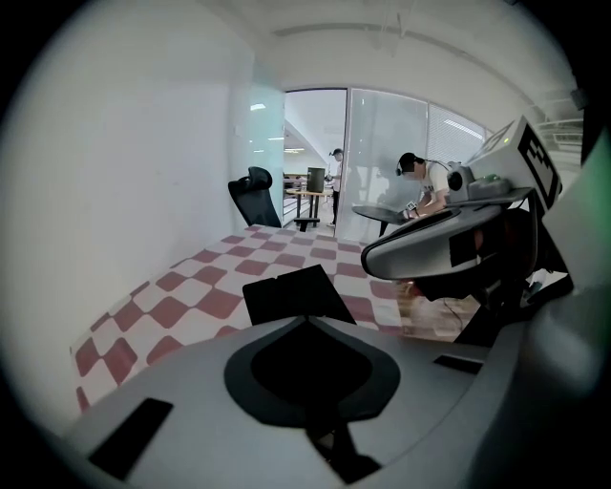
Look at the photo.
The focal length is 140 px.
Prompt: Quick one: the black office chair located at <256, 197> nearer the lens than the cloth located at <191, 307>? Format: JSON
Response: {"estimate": false}

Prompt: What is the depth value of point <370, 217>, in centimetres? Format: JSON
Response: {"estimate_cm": 126.3}

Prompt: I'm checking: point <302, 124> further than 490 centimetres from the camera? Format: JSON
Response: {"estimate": false}

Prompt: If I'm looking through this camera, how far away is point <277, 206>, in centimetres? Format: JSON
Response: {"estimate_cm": 216.3}

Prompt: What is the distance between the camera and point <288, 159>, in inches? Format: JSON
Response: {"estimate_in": 145.4}

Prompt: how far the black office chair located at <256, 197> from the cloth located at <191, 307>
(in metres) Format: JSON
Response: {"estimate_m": 0.981}

